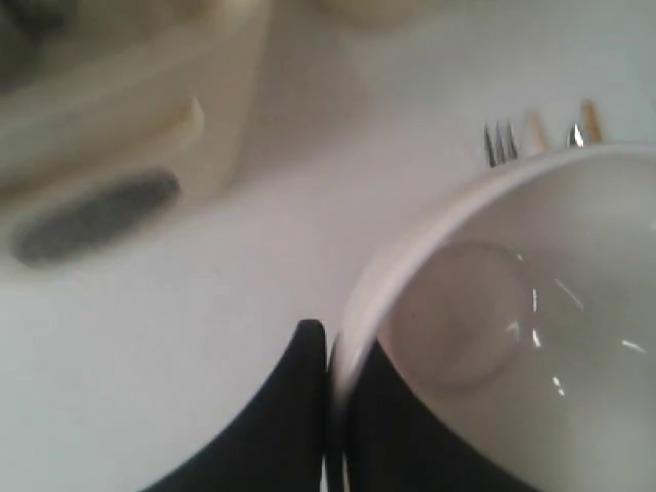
the spot at pixel (x=502, y=119) or the spot at pixel (x=551, y=310) in front = spot at pixel (x=551, y=310)
dist the spot at pixel (x=543, y=451) to the spot at pixel (x=502, y=119) (cm) = 23
range delta the spot at pixel (x=31, y=248) minus the spot at pixel (x=597, y=386) (cm) = 6
the spot at pixel (x=597, y=386) ↔ the spot at pixel (x=365, y=71) distance (cm) = 23
the spot at pixel (x=103, y=48) depth value (cm) = 27
the spot at pixel (x=543, y=451) vs the spot at pixel (x=365, y=71) farther = spot at pixel (x=365, y=71)
real distance the spot at pixel (x=551, y=310) to the spot at pixel (x=103, y=48) (cm) = 25
